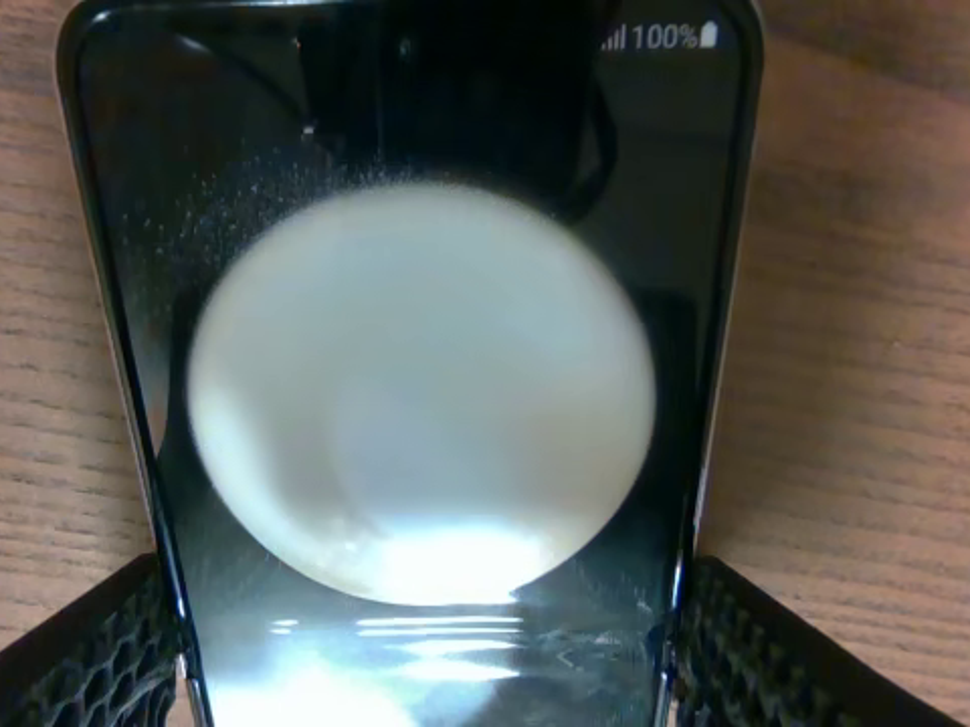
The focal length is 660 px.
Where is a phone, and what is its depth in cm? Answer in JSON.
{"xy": [253, 108], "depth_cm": 7.2}
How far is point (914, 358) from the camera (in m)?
0.084
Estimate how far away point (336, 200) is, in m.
0.074
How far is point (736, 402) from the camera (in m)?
0.087
